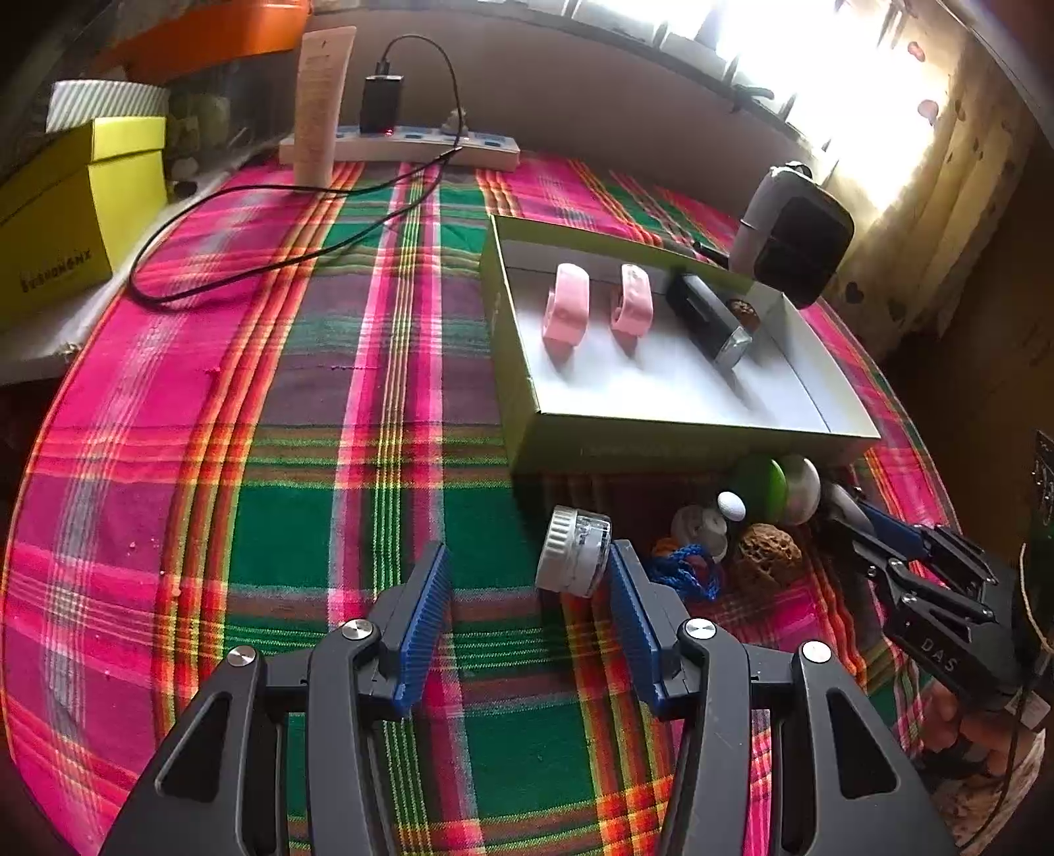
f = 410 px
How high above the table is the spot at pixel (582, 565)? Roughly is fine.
0.02 m
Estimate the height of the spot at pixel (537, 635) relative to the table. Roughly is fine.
0.00 m
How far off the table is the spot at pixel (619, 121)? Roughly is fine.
0.07 m
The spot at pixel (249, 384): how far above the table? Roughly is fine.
0.00 m
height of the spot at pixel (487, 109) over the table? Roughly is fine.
0.04 m
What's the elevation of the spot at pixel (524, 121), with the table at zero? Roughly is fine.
0.03 m
